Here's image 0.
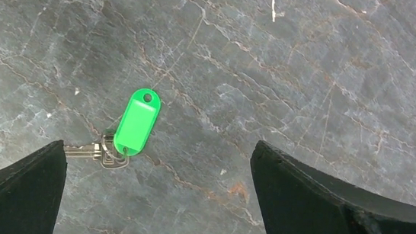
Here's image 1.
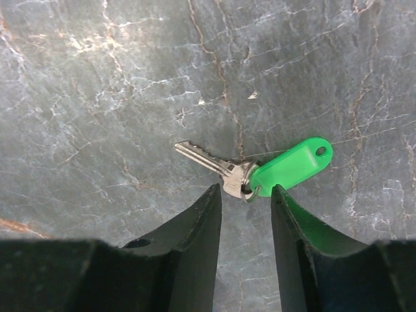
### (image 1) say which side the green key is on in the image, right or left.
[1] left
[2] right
2

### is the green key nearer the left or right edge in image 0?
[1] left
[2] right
1

